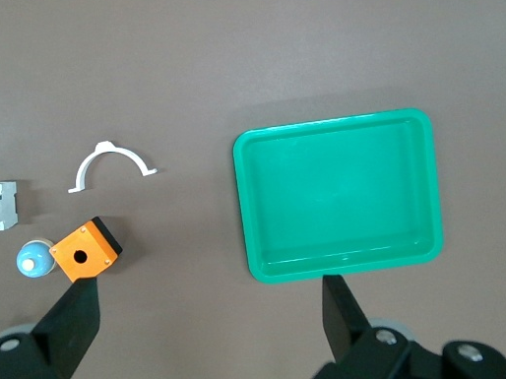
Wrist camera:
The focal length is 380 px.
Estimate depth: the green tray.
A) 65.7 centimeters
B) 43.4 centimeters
A

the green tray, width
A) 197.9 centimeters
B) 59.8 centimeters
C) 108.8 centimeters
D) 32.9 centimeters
D

